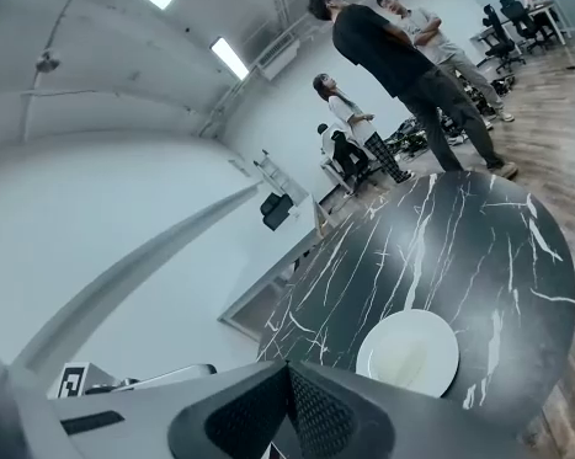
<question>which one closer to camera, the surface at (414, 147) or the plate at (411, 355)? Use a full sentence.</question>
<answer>In this photo, of the surface at (414, 147) and the plate at (411, 355), the one closer to the camera is the plate at (411, 355).</answer>
